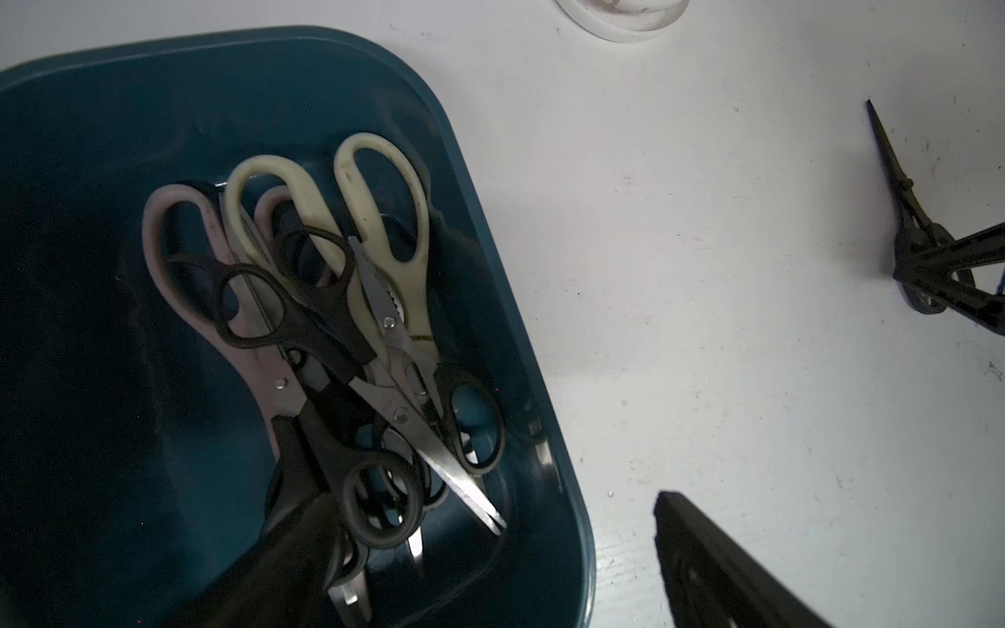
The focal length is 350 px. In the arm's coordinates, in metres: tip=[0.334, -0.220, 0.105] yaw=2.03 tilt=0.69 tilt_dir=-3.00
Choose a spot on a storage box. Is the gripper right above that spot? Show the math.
Storage box: at (566, 477)
Going straight down, the gripper lands at: (460, 454)
Error right in the picture ≈ 0.033 m
Error up in the picture ≈ -0.001 m
Picture right, in the arm's axes = (cos(yaw), sin(yaw)) = (cos(2.03), sin(2.03)) = (-0.443, 0.896)
Picture up, in the arm's axes = (-sin(yaw), cos(yaw)) = (-0.896, -0.443)
Move = error right · picture right + error up · picture up = 0.033 · (-0.443, 0.896) + (-0.001) · (-0.896, -0.443) = (-0.014, 0.030) m
New position = tip + move = (0.334, -0.220) + (-0.014, 0.030) = (0.320, -0.190) m
Length of the move = √((-0.014)² + 0.030²) = 0.033 m
Lined up (within 0.02 m)? 0.033 ≥ 0.02, so no
